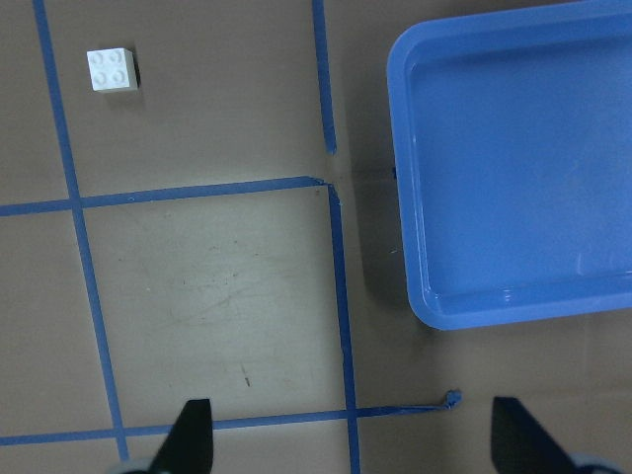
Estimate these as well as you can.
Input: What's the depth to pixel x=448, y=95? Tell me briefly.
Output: The z-distance from the camera to pixel x=448, y=95 is 40.7cm.
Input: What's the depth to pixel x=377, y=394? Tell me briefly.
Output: The z-distance from the camera to pixel x=377, y=394 is 46.7cm.
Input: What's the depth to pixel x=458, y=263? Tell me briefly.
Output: The z-distance from the camera to pixel x=458, y=263 is 43.8cm.
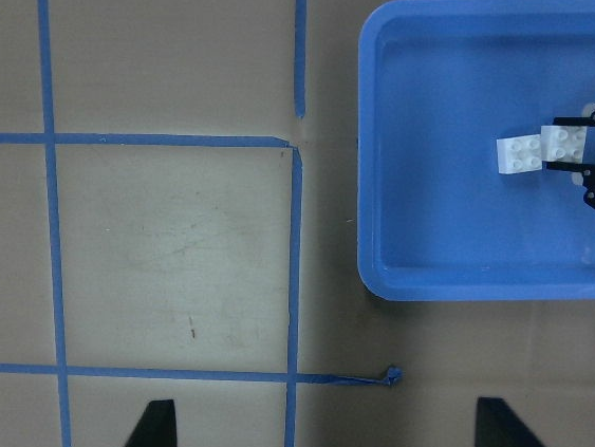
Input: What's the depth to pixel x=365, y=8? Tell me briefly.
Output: The z-distance from the camera to pixel x=365, y=8 is 45.1cm.
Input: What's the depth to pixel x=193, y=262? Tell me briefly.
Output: The z-distance from the camera to pixel x=193, y=262 is 49.0cm.
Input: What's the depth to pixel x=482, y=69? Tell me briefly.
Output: The z-distance from the camera to pixel x=482, y=69 is 45.4cm.
